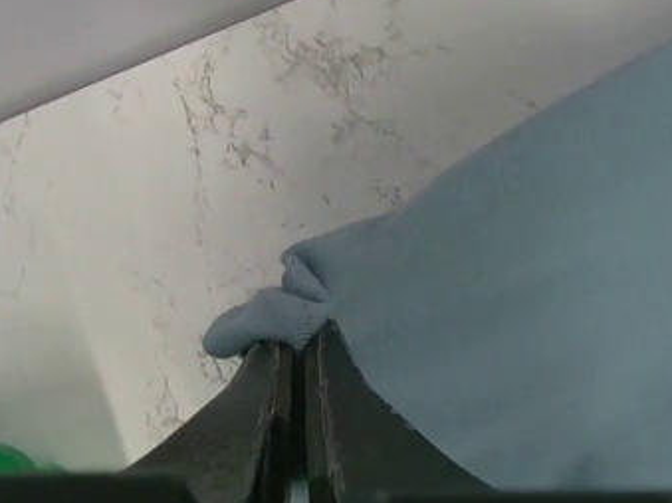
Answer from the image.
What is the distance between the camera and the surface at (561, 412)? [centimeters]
25.7 cm
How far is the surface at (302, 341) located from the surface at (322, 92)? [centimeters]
17.0 cm
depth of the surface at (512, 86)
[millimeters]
284 mm
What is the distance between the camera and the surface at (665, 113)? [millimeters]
234 mm
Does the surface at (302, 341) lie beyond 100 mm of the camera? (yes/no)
yes
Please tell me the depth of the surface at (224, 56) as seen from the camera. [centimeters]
29.5 cm
